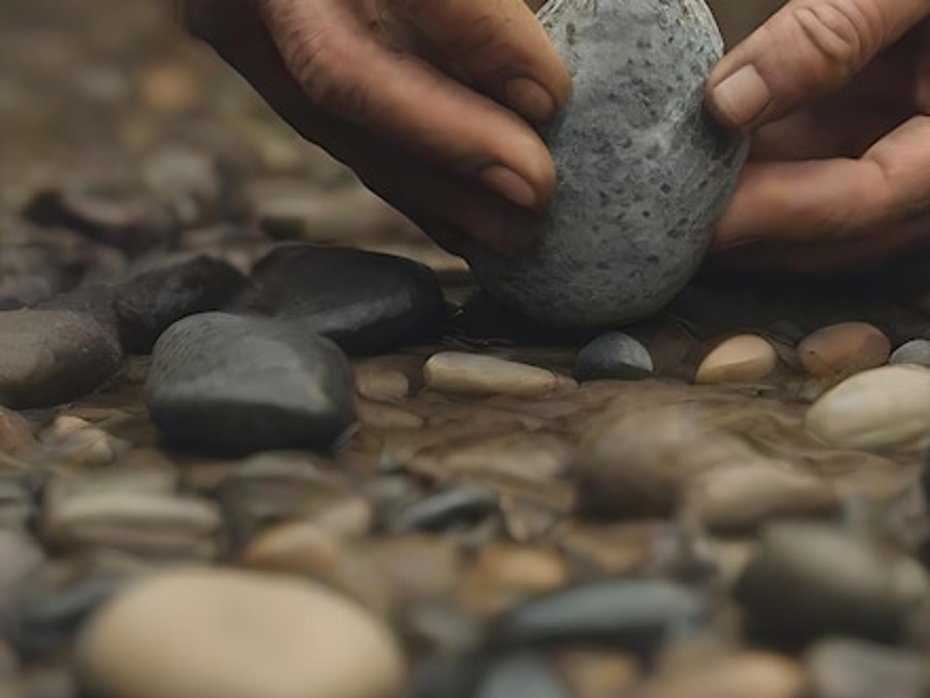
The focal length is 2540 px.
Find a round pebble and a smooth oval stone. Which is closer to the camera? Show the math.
Round pebble: pixel (235, 656), depth ≈ 41.7 cm
Smooth oval stone: pixel (626, 153), depth ≈ 59.0 cm
Compare the depths: 41.7 < 59.0
Closer: round pebble
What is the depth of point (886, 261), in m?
0.670
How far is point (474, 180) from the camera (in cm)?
59.6
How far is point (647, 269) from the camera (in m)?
0.602
